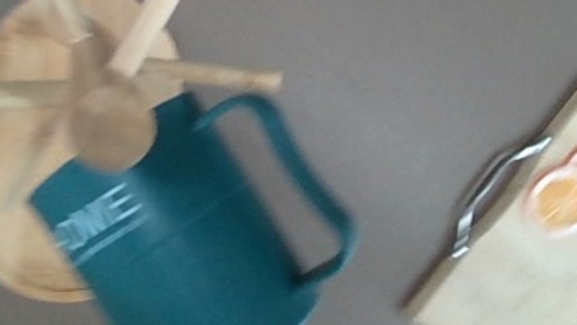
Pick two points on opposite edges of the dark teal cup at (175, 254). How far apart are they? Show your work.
Real size: about 9.3 cm
Edges: (101, 304), (307, 166)
Size in pixels = sqrt((307 - 101)^2 + (304 - 166)^2) = 248 px
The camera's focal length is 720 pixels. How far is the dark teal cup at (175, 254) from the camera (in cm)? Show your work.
Distance = focal length * real size / size in pixels = 720 * 9.3 / 248 = 27.0 cm
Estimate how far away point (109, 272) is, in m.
0.258
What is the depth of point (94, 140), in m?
0.197
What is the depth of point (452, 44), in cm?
52.8
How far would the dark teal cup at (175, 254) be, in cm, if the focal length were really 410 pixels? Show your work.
Distance = focal length * real size / size in pixels = 410 * 9.3 / 248 = 15.4 cm
